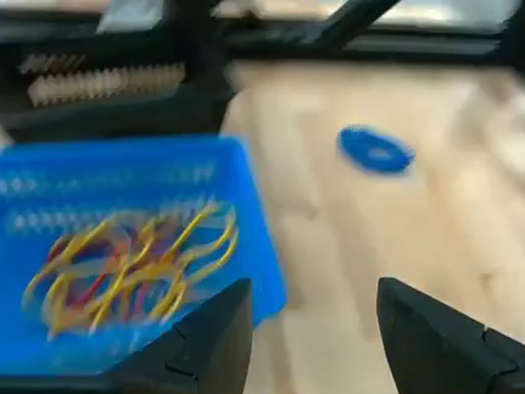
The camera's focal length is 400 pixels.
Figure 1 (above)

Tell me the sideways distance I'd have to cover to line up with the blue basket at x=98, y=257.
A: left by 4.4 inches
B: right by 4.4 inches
A

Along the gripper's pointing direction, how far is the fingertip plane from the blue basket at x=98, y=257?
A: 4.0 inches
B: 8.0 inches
A

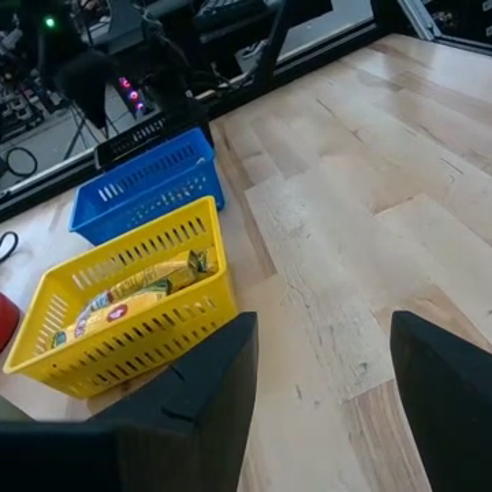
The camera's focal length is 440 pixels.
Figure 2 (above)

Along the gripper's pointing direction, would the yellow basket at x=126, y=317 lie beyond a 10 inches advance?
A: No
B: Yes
A

